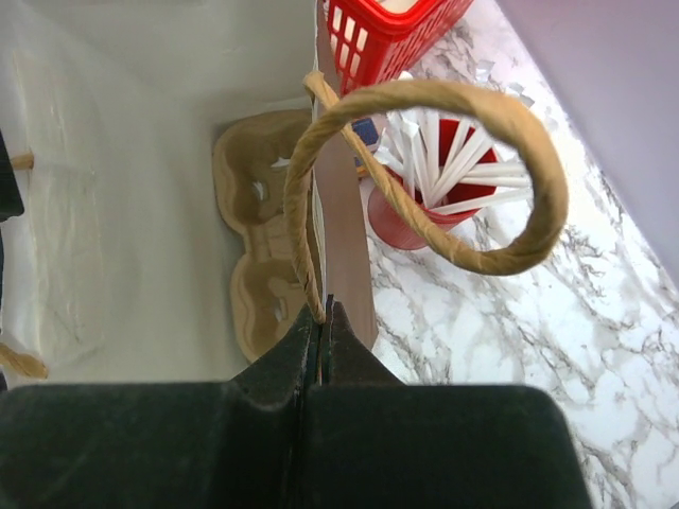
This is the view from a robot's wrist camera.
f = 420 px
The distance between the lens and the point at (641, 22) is 0.48 metres.
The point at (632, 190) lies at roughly 0.58 metres from the camera.
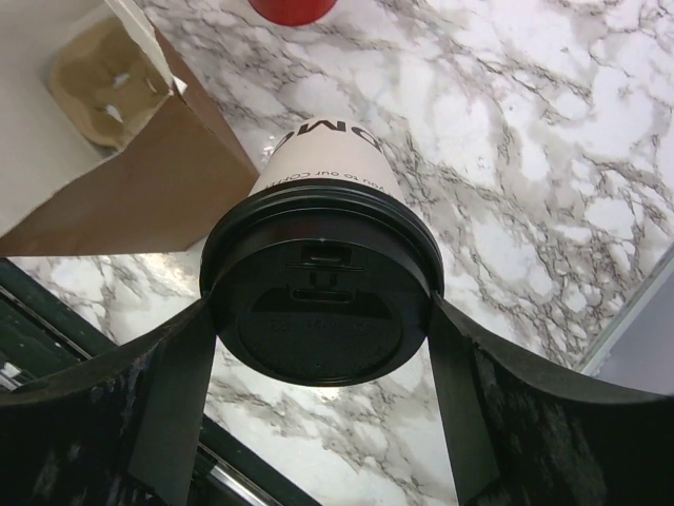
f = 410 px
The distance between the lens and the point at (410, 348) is 0.15 metres.
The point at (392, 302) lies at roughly 0.13 metres from the camera.
